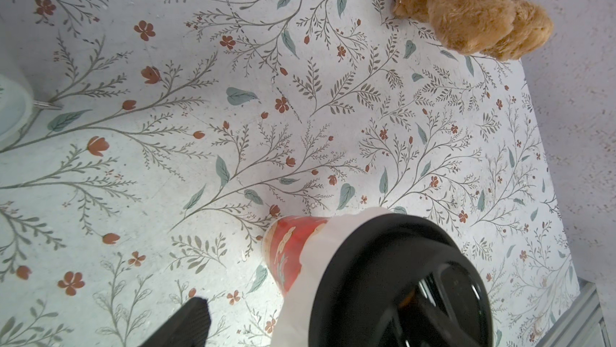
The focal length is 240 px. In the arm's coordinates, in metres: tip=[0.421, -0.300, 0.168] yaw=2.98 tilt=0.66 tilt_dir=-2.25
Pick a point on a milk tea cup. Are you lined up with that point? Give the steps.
Milk tea cup: pixel (287, 253)
Where the gripper would land if lowered vertically: (312, 308)
Error right in the picture ≈ 0.013 m (measured parallel to the ground, though from here the point appears left of the landing spot)
Error up in the picture ≈ 0.001 m
Picture right, in the arm's axes = (cos(yaw), sin(yaw)) = (cos(2.98), sin(2.98)) = (-0.987, 0.161)
Picture up, in the arm's axes = (-sin(yaw), cos(yaw)) = (-0.161, -0.987)
Move = error right * picture right + error up * picture up = 0.013 * (-0.987, 0.161) + 0.001 * (-0.161, -0.987) = (-0.013, 0.001) m
New position = tip + move = (0.421, -0.300) + (-0.013, 0.001) = (0.408, -0.299) m
Distance to move = sqrt((-0.013)^2 + 0.001^2) = 0.013 m
Lined up (within 0.02 m)? 0.013 < 0.02, so yes
